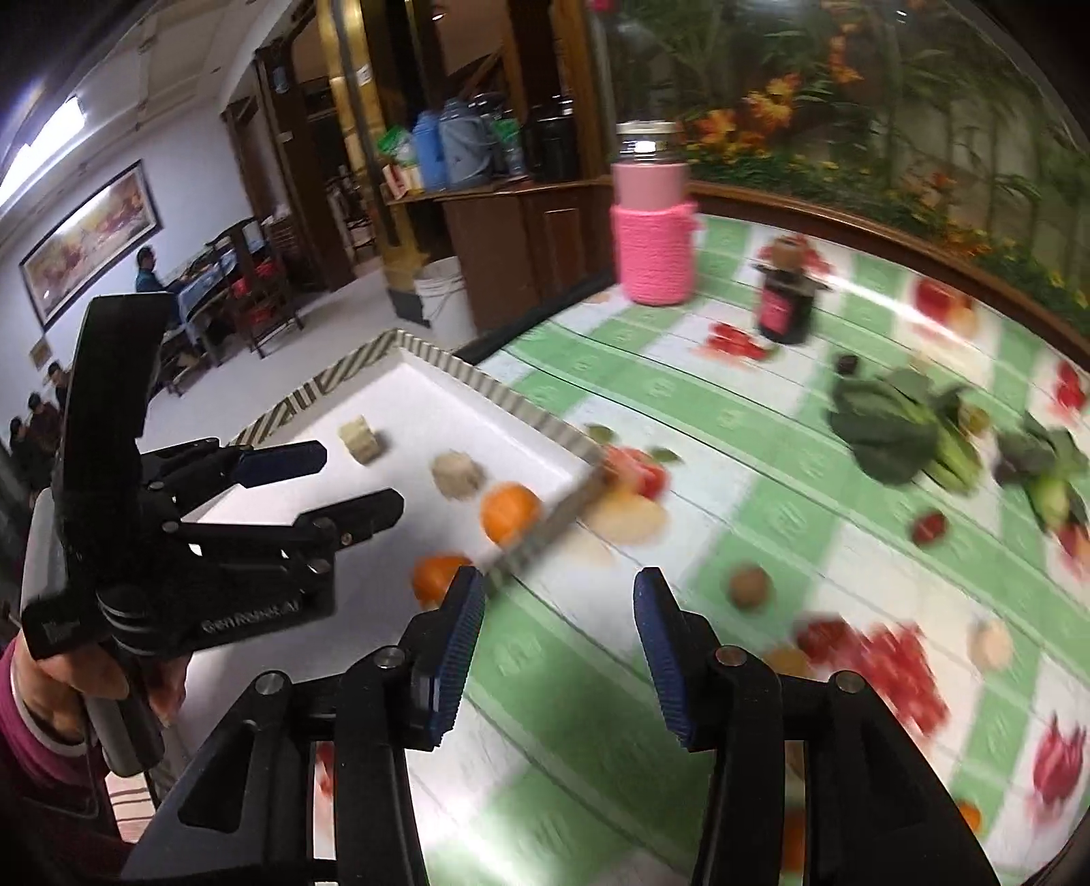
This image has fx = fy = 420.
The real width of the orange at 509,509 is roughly 3.1 centimetres.
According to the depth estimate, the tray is 29.2 centimetres from the camera.
